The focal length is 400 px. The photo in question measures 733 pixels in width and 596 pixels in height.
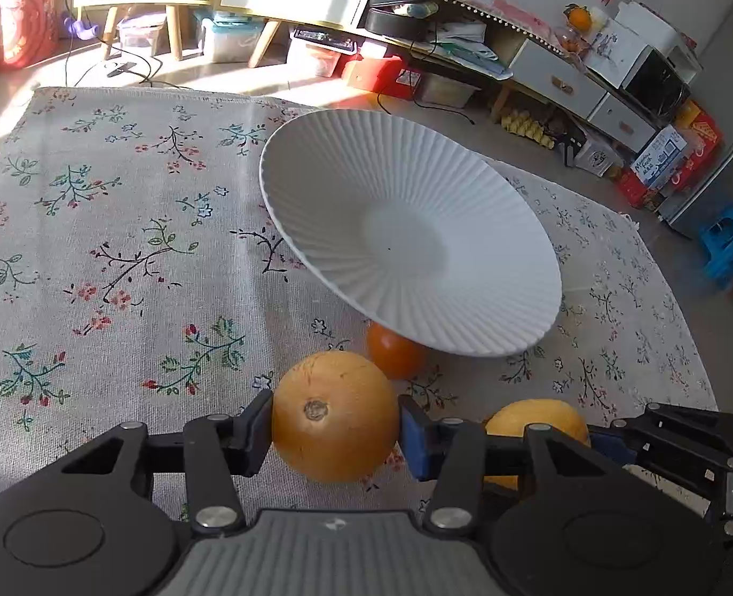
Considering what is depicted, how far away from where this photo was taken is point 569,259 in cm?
36.2

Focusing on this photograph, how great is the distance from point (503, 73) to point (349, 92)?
502 mm

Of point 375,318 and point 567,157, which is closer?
point 375,318

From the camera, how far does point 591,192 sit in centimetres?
141.8

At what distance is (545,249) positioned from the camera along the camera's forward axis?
0.27 metres

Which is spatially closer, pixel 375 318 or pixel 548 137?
pixel 375 318

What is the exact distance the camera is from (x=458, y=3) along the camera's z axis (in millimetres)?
901

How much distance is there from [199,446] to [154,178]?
19.7 centimetres

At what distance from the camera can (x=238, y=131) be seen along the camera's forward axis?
0.880ft

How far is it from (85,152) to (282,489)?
24.6 cm

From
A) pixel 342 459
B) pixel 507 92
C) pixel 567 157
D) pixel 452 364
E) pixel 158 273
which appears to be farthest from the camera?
pixel 567 157

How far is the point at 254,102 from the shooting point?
295 mm

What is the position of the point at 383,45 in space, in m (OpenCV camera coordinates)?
(0.065, -0.751, 1.015)

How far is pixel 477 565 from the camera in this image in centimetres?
4.8

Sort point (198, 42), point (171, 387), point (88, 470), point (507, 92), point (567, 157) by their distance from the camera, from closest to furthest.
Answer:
point (88, 470) → point (171, 387) → point (198, 42) → point (507, 92) → point (567, 157)

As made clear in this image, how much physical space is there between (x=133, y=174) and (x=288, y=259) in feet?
0.39

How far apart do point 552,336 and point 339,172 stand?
0.646 ft

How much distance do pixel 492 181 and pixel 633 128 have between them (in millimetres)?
1674

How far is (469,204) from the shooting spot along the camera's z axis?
0.30 metres

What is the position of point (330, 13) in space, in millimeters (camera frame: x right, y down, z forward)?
(-81, -773, 874)

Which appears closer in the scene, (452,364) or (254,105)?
(452,364)

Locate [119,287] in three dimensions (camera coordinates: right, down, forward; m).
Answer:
(-0.123, -0.006, 0.172)

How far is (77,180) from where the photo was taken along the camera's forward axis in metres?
0.20
